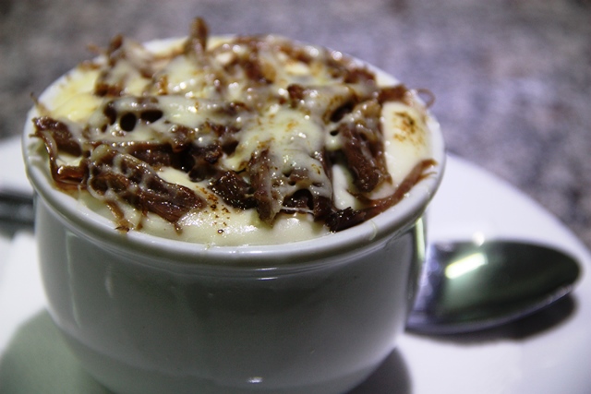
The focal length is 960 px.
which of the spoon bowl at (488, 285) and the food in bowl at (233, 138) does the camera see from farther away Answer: spoon bowl
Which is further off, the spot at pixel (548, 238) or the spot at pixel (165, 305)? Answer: spot at pixel (548, 238)
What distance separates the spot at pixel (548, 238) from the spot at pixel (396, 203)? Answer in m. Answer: 0.093
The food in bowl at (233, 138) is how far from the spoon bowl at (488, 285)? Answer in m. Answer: 0.103
